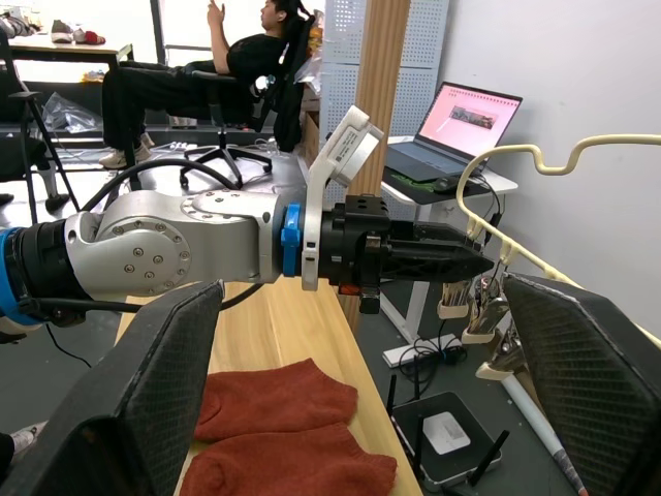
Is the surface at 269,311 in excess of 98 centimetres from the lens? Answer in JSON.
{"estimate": false}
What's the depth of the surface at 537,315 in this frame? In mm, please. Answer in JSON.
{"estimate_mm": 91}
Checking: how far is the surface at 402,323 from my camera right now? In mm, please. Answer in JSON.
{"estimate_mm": 1463}
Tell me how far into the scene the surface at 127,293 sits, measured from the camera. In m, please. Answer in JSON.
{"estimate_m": 0.239}
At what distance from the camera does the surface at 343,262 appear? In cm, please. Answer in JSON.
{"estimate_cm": 24.1}
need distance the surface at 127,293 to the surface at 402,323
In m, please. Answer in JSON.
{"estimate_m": 1.306}
